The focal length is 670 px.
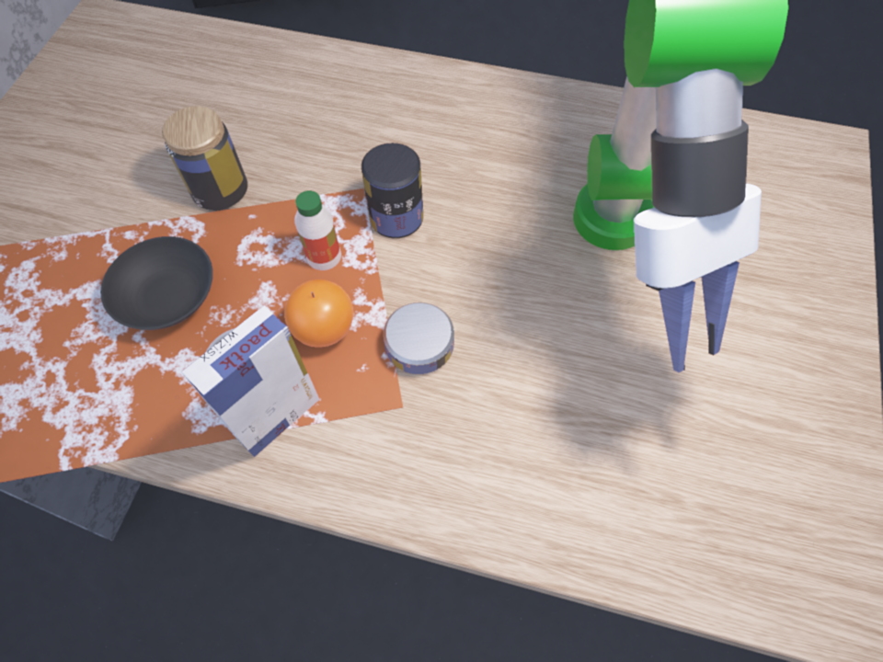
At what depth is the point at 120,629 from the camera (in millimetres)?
1538

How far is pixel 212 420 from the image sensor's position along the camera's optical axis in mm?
779

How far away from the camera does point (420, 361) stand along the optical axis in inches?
30.51

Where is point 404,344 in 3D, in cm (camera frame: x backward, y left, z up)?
(-78.5, 4.4, -1.6)

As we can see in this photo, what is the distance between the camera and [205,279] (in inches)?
33.58

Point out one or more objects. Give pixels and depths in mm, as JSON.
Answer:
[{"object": "box", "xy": [255, 381], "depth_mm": 652}]

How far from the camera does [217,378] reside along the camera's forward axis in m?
0.608

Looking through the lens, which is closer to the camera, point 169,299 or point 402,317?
point 402,317

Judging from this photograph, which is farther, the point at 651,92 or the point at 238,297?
the point at 238,297

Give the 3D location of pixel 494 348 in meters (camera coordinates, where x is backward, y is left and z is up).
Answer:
(-0.822, -0.065, -0.021)

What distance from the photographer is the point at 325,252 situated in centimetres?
84.6

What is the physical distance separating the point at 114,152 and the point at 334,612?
43.39 inches

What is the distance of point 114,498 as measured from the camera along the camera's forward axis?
62.95 inches

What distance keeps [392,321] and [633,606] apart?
405 millimetres

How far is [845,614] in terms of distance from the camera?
26.49 inches

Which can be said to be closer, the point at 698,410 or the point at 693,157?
the point at 693,157

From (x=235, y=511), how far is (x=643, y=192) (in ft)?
4.267

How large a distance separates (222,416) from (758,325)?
0.641 metres
